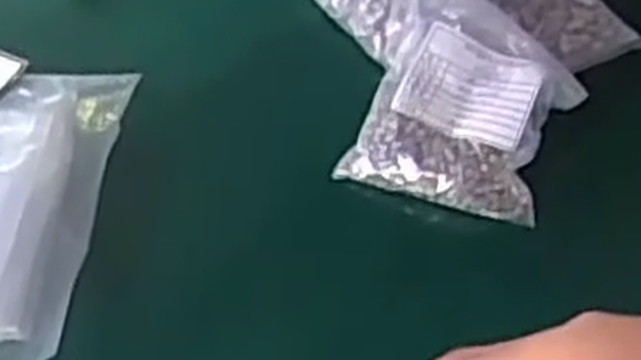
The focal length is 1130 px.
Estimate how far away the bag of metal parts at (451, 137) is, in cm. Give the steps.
Opposite edges: (333, 169), (534, 223)
True span ~ 14.2 cm
Span in pixels = sqrt((534 - 333)**2 + (223 - 169)**2) = 208 px
Distance from the camera = focal length * true span / span in pixels = 1130 * 14.2 / 208 = 77.1 cm
